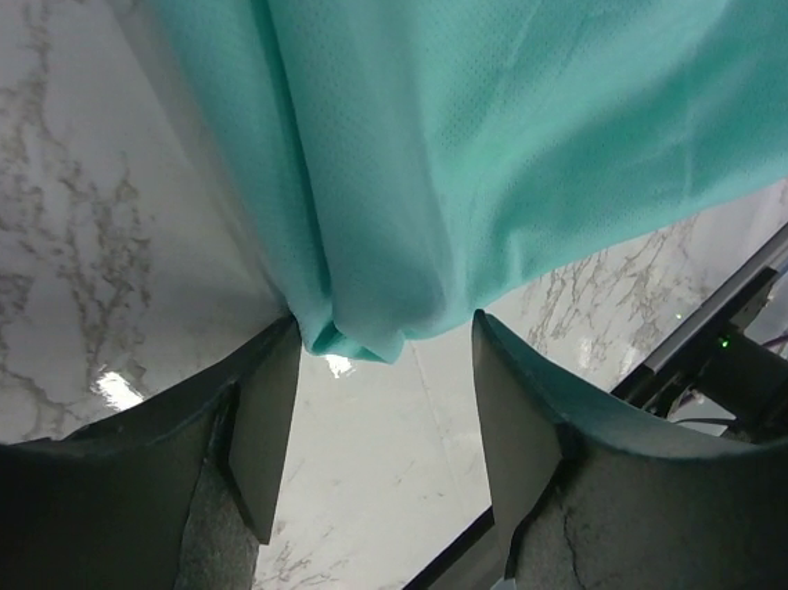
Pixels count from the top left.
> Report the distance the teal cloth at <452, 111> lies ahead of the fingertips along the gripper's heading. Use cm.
3.7 cm
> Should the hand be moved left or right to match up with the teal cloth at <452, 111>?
right
